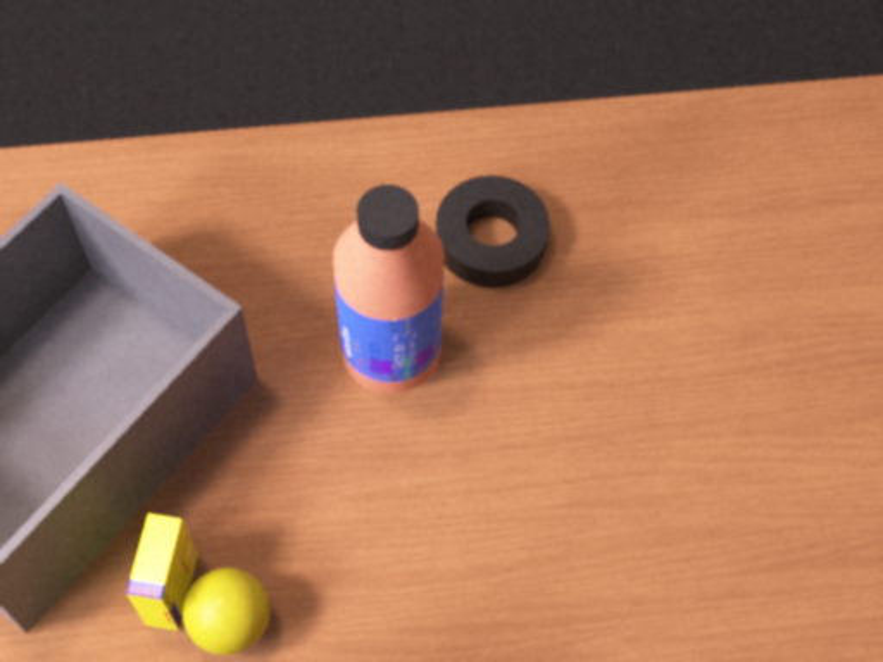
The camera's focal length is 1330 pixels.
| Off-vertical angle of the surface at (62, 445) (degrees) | 90 |
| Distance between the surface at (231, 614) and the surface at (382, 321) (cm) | 16 |
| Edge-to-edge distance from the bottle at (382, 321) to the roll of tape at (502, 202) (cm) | 3 |
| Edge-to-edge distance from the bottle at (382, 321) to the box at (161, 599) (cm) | 13 |
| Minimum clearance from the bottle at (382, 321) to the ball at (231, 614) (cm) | 13 |
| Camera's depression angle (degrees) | 62 |
